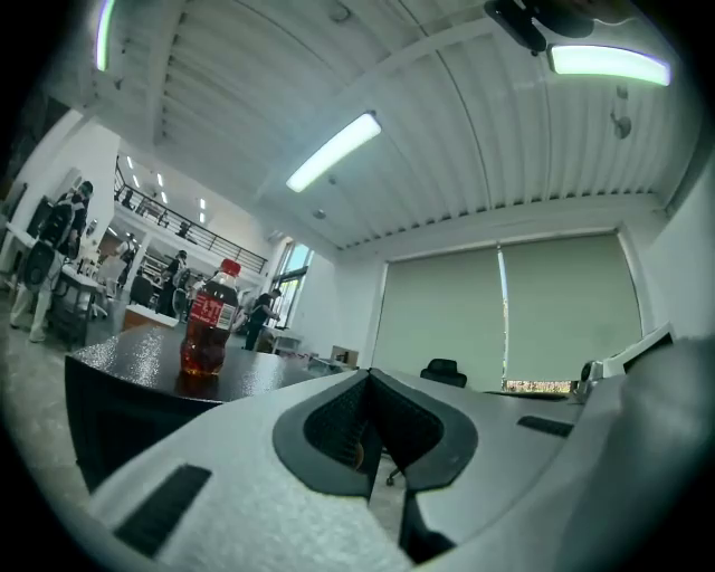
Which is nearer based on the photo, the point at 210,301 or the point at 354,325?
the point at 210,301

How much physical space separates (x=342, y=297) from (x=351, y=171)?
1990mm

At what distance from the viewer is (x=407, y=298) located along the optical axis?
7.917 feet

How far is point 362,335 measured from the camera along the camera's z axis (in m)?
2.412

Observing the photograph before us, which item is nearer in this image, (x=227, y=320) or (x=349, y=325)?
(x=227, y=320)

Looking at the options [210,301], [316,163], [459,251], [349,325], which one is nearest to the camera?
[210,301]

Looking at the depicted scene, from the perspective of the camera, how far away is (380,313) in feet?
8.455

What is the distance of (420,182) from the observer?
5.556 feet

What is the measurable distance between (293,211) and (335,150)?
5.260ft

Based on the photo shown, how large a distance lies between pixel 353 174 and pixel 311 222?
1.281m

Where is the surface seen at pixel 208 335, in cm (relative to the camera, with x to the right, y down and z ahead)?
(-18.6, 6.1, 16.1)

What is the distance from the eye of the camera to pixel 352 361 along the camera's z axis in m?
2.246

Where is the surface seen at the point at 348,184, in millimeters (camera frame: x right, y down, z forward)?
(-160, -1256, 1911)

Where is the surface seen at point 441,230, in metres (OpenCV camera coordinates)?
(1.115, -0.762, 2.139)

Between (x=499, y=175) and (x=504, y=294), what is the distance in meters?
1.327

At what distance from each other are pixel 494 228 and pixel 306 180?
2298 mm

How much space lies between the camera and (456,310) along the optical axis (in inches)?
75.97

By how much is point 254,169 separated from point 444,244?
274.9 centimetres

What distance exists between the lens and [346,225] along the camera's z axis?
2.690m

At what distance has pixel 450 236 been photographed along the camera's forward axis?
6.908ft

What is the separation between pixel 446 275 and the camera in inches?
85.51

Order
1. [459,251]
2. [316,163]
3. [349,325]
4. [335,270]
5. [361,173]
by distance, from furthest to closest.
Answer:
[335,270], [349,325], [459,251], [361,173], [316,163]
